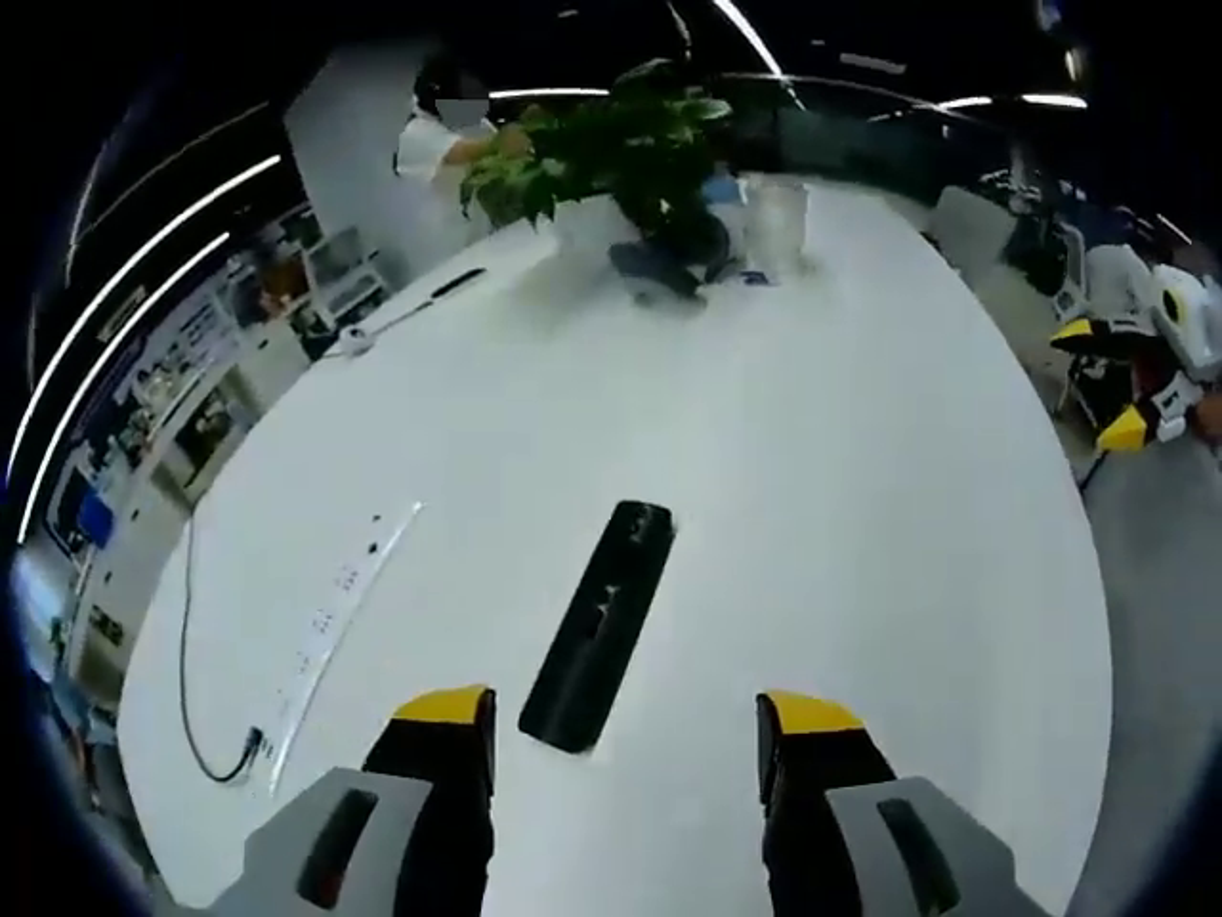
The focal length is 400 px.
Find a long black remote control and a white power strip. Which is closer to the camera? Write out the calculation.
Long black remote control: pixel (598, 623), depth ≈ 21.2 cm
White power strip: pixel (340, 612), depth ≈ 24.8 cm
Comparison: 21.2 < 24.8
Closer to the camera: long black remote control
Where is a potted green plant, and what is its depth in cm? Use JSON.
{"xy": [623, 144], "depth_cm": 36.8}
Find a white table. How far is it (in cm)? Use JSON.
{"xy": [823, 476], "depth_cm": 26.2}
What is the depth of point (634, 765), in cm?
16.9
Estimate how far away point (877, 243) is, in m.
0.558
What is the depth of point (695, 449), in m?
0.295
